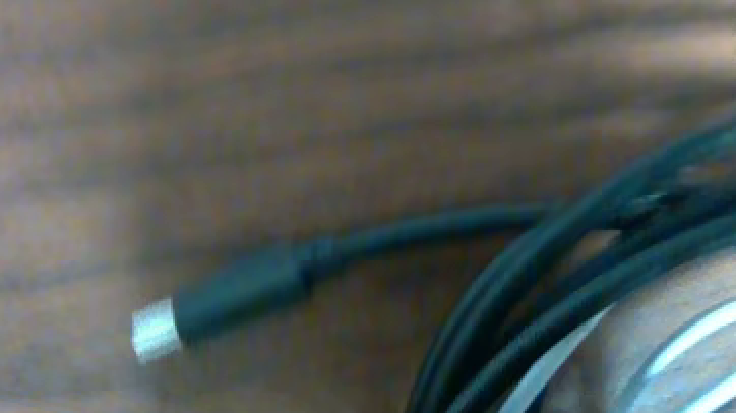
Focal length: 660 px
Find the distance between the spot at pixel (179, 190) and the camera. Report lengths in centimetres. 11.4 centimetres or so.
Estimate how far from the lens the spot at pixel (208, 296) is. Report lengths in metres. 0.111 metres or so.
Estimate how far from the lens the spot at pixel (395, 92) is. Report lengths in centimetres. About 11.0 centimetres.
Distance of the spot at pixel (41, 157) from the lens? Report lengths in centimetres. That's 11.5 centimetres.
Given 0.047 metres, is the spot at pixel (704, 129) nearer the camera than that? nope
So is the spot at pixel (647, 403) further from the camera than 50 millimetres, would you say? yep
